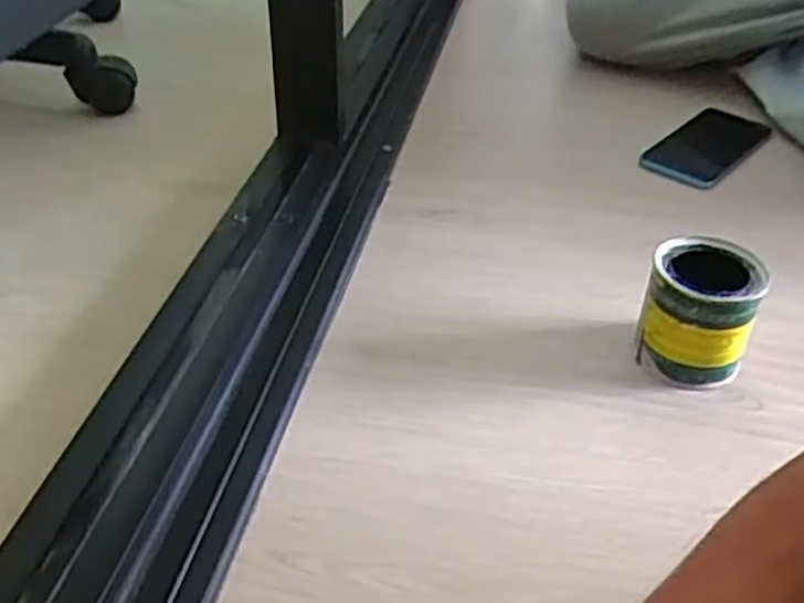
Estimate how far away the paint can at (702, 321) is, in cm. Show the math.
Edges: (719, 238), (683, 388)
True span across the line of sight ~ 10.6 cm
Span in the image = sqrt((719 - 683)**2 + (388 - 238)**2) = 154 px
Focal length ~ 830 px
Distance from the camera = focal length * true span / span in the image = 830 * 10.6 / 154 = 57.1 cm
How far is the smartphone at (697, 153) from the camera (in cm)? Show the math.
Edges: (638, 163), (771, 130)
True span across the line of sight ~ 13.9 cm
Span in the image = sqrt((771 - 638)**2 + (163 - 130)**2) = 137 px
Distance from the camera = focal length * true span / span in the image = 830 * 13.9 / 137 = 84.2 cm
